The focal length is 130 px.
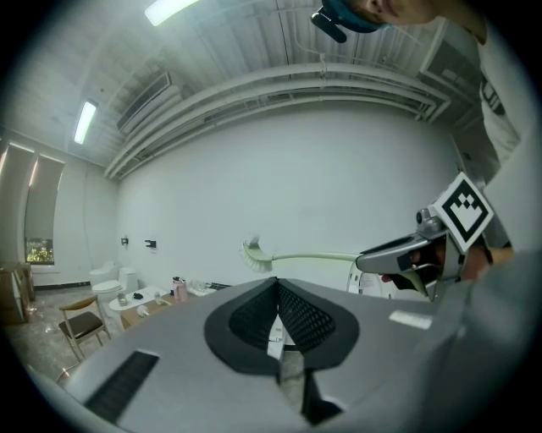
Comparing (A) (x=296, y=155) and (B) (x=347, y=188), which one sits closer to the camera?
(B) (x=347, y=188)

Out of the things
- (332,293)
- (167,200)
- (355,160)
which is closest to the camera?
(332,293)

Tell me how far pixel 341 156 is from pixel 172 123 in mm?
2028

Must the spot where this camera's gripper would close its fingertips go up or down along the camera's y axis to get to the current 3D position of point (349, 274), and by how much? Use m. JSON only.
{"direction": "down", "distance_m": 0.385}

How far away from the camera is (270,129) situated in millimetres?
1240

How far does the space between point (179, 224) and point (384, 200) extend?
2157mm

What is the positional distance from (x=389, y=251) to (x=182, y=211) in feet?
5.729

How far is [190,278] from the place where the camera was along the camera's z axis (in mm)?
1217

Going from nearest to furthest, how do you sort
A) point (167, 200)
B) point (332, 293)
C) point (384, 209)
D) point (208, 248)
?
1. point (332, 293)
2. point (384, 209)
3. point (208, 248)
4. point (167, 200)

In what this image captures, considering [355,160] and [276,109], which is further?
[276,109]

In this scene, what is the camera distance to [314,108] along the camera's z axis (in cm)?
116.4

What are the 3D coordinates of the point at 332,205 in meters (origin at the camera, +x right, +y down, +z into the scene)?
(0.502, -0.088, 1.016)

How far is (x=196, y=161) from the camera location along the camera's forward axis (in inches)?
55.72

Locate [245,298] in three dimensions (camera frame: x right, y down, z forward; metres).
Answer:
(-0.017, 0.051, 0.069)

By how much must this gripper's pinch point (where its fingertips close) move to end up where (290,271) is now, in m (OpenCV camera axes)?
(0.138, 0.414, 0.907)

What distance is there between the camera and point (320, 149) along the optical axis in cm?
109.8

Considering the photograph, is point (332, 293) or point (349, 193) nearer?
point (332, 293)

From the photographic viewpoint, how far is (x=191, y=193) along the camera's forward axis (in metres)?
1.357

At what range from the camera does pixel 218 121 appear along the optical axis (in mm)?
1316

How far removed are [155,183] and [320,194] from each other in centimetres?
236.7

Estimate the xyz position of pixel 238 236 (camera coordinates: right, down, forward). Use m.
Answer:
(-0.318, 0.194, 1.154)

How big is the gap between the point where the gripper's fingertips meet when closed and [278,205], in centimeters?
101.2

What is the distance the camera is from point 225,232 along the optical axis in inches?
46.77

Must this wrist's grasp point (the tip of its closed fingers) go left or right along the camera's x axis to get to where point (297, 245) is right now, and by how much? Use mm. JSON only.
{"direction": "right", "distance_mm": 199}

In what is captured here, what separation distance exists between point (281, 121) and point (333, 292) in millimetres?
1594

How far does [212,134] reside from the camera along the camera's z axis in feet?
4.699

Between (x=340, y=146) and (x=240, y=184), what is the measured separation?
1046 mm
